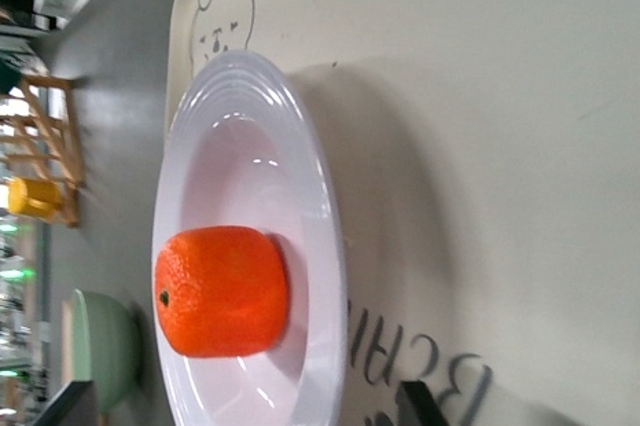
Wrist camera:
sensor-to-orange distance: 23.3 centimetres
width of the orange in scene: 6.3 centimetres
